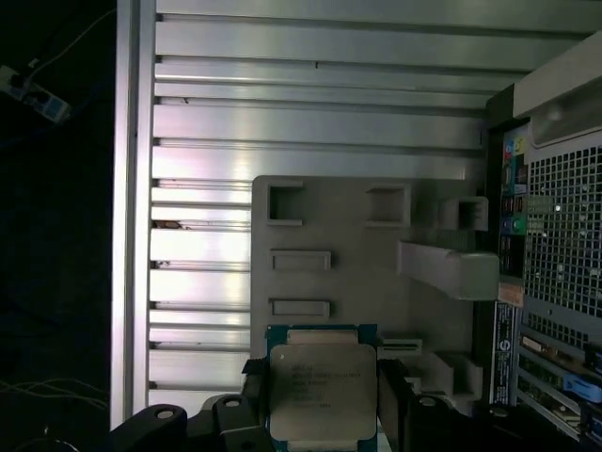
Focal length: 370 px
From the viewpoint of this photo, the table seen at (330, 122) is 358 mm away.
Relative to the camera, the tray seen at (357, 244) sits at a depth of 356 mm.
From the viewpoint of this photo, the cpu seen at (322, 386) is 142 mm away.
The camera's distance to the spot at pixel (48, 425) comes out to 1151 mm.
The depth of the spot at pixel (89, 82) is 1119 mm.
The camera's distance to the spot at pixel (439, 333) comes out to 362 mm.
